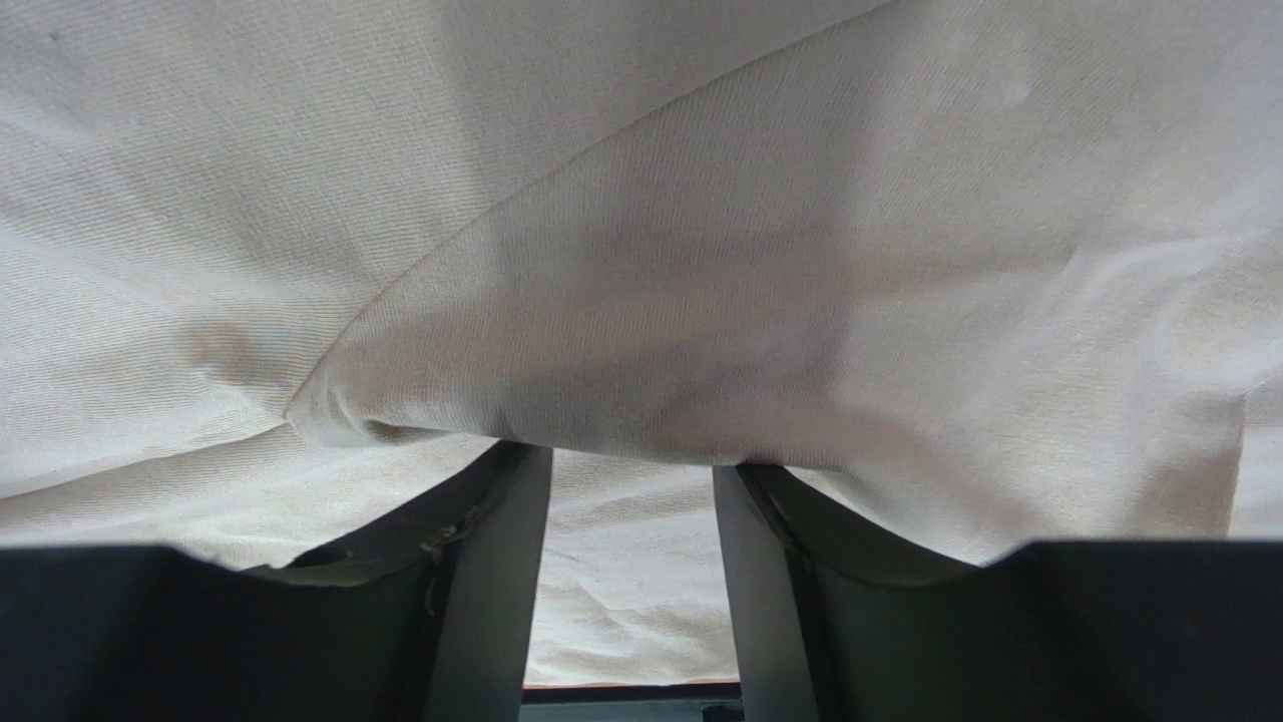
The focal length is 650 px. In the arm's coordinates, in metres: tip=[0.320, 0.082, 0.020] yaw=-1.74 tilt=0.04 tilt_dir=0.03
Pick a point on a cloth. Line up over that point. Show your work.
Cloth: pixel (848, 239)
Spot straight below the gripper: (630, 433)
Gap right in the picture ≈ 0.036 m
Gap up in the picture ≈ 0.058 m
Picture right, in the arm's axes = (cos(yaw), sin(yaw)) = (cos(-1.74), sin(-1.74)) = (-0.168, -0.986)
Picture up, in the arm's axes = (-sin(yaw), cos(yaw)) = (0.986, -0.168)
Move = gap right × picture right + gap up × picture up = 0.036 × (-0.168, -0.986) + 0.058 × (0.986, -0.168) = (0.051, -0.045) m
Goal = tip + move = (0.320, 0.082) + (0.051, -0.045) = (0.371, 0.037) m
Length of the move = √(0.051² + (-0.045)²) = 0.068 m
Lined up to begin with (within 0.02 m)? 0.068 ≥ 0.02, so no
